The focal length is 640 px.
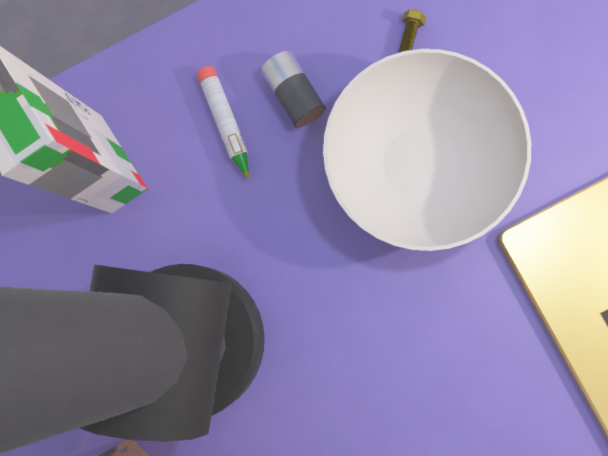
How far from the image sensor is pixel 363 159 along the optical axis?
0.572 meters

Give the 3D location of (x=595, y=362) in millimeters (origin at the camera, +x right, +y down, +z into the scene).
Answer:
(245, 113, 529)

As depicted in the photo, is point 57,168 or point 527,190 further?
point 527,190

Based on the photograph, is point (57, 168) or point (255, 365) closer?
point (57, 168)

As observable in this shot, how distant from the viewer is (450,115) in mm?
569

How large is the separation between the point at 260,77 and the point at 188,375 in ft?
0.965

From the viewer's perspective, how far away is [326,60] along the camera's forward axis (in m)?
0.598

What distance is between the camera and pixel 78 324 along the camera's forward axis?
1.050 feet

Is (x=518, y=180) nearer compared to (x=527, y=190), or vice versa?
(x=518, y=180)

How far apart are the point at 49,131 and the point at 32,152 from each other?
0.060 feet

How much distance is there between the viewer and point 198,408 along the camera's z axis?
17.71 inches

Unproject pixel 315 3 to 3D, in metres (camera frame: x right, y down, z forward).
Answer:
(0.011, -0.213, 0.606)

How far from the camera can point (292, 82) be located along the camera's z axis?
0.565 m

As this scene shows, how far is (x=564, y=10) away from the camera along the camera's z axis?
57.9 cm

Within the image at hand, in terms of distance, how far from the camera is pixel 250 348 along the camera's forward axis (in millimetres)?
539

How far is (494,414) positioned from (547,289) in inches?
4.61

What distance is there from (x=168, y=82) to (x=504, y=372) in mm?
407
